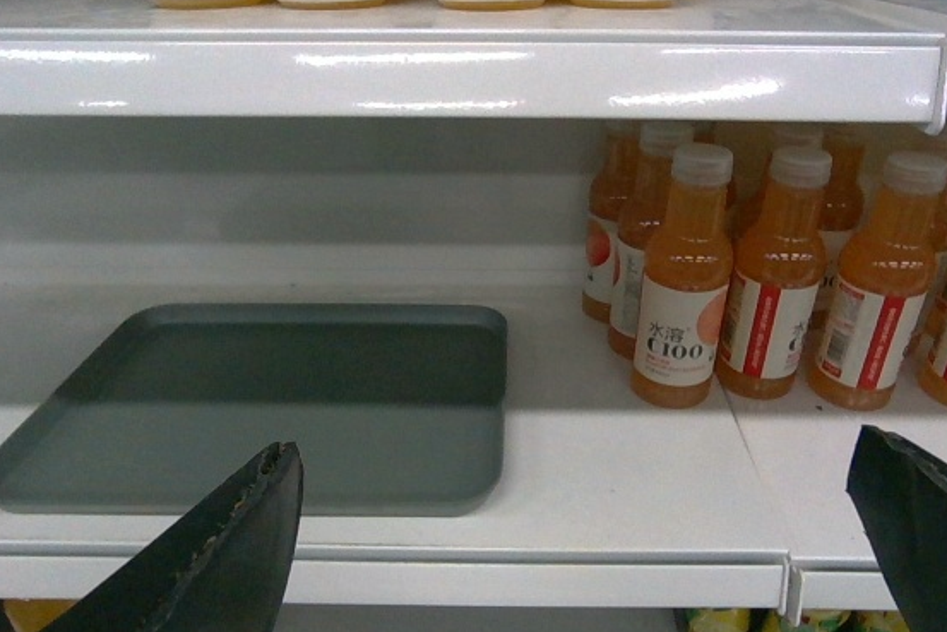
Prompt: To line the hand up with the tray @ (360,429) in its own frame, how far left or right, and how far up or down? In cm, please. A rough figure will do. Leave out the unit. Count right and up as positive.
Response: -12, -26

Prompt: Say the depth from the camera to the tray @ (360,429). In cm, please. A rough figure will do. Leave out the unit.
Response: 50

